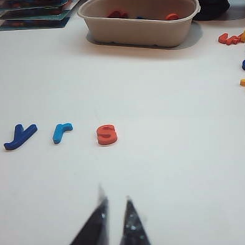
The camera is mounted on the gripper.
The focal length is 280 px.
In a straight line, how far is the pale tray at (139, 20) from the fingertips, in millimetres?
342 millimetres from the fingertips.
